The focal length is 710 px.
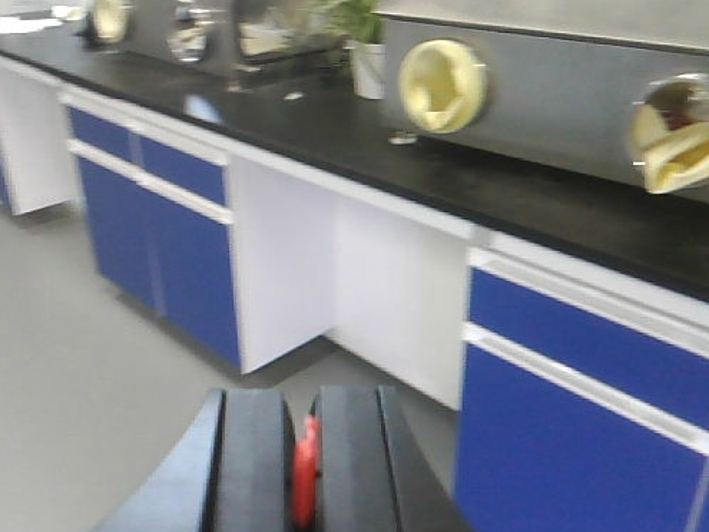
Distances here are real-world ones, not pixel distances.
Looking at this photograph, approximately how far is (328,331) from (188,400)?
448 millimetres

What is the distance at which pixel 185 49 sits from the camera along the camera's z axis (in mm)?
1686

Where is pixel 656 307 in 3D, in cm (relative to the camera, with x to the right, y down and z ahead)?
(37.7, 5.2, 92.2)

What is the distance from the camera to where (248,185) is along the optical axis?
156.4 centimetres

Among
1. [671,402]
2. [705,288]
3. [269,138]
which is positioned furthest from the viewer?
[269,138]

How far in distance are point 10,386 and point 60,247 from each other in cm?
84.4

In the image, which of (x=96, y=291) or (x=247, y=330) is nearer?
(x=247, y=330)

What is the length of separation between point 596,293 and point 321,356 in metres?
1.11

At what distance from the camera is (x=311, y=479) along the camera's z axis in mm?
94

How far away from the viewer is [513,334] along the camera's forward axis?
3.628 feet

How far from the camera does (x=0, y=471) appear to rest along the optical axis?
156.5 cm

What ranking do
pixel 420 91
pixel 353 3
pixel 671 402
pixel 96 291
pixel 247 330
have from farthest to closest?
pixel 96 291
pixel 247 330
pixel 353 3
pixel 420 91
pixel 671 402

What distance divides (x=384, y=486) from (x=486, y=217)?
972 millimetres

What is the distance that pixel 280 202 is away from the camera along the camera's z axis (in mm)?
1658

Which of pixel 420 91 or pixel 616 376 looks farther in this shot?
pixel 420 91

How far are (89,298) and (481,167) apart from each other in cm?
150.4

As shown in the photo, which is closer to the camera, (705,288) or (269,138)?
(705,288)

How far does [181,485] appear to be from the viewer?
90mm

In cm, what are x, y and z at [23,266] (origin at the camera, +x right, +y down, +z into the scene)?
(-116.3, 0.0, 242.5)

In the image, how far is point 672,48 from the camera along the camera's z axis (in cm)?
93.2

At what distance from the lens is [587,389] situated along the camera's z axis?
104.8cm

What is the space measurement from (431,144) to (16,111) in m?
1.82

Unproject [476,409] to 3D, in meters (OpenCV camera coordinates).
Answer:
(0.206, 0.243, 1.225)
